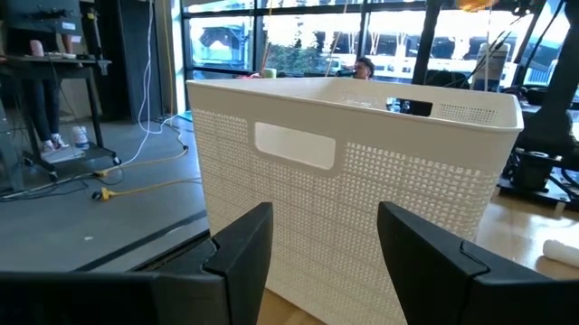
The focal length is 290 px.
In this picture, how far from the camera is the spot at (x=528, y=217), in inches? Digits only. 21.1
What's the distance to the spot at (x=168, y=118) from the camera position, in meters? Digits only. 4.647
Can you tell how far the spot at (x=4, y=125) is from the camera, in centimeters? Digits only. 218.4
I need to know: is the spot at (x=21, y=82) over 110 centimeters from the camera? yep
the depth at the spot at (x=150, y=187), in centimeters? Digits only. 243.6
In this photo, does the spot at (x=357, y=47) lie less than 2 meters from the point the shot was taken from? nope
